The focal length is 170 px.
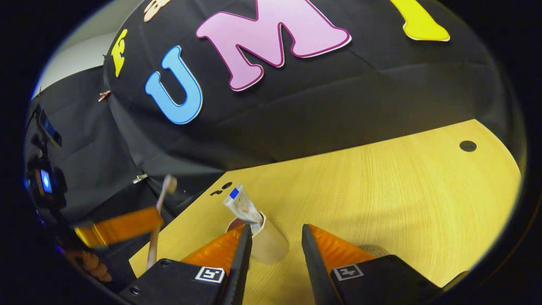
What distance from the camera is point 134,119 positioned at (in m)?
0.733

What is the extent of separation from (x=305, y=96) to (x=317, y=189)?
0.274m

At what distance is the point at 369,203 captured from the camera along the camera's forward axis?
0.272m

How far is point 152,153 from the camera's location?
816mm

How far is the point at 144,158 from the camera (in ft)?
2.711

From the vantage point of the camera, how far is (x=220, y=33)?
346 mm

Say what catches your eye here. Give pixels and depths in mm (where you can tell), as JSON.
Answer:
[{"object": "beige cup", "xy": [268, 245], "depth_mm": 225}, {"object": "toothpaste tube", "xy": [242, 205], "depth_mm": 238}, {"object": "toothbrush", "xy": [153, 245]}, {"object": "round coaster", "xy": [376, 249], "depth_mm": 173}]

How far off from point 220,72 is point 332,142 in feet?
1.360

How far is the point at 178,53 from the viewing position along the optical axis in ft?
1.371

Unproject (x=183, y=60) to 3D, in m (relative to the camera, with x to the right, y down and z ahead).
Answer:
(-0.300, -0.356, 0.432)

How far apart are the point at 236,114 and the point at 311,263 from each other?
512 millimetres

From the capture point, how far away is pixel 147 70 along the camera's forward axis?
49.1 cm

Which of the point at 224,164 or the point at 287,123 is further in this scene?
the point at 224,164

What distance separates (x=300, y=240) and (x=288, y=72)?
0.433 metres

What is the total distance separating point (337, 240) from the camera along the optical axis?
0.349ft

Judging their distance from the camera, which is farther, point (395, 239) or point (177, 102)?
point (177, 102)

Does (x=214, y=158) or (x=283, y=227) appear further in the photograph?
(x=214, y=158)

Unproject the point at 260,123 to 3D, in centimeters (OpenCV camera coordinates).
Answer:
(-3.4, -10.4, 52.7)
